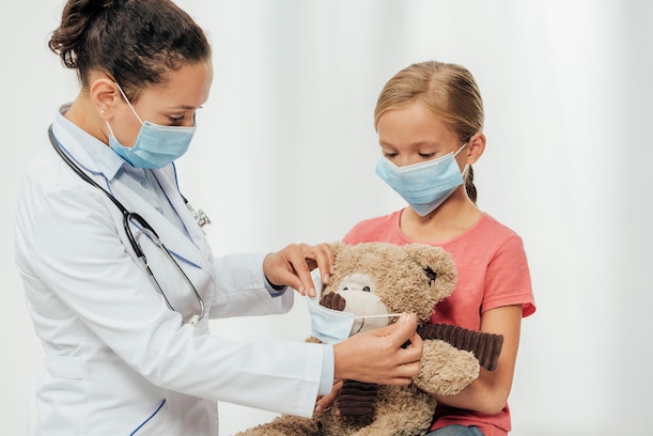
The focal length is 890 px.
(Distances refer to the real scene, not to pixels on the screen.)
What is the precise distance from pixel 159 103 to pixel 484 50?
1527mm

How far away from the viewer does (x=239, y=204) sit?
10.3ft

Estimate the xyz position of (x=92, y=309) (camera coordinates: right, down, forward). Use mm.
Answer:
(-434, 169, 1649)

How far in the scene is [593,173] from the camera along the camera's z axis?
2923mm

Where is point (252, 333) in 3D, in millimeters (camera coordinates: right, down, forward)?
(-258, 405, 3109)

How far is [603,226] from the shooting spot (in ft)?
9.56

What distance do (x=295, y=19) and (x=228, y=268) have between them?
48.8 inches

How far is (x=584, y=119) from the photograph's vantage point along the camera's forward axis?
2933 mm

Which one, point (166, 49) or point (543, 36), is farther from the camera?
point (543, 36)

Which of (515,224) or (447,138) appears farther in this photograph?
(515,224)

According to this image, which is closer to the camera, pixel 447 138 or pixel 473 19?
pixel 447 138

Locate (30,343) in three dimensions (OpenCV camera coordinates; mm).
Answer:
(-1051, 446, 3158)

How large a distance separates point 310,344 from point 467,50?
160 centimetres

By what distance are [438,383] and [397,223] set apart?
51 centimetres

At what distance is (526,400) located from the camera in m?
2.88

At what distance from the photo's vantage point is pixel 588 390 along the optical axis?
2871 millimetres

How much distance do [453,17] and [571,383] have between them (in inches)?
49.8

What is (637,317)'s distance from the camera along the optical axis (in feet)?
9.52

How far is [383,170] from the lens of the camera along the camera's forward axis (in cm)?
198

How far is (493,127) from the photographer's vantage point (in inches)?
116

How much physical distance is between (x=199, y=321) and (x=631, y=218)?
164cm
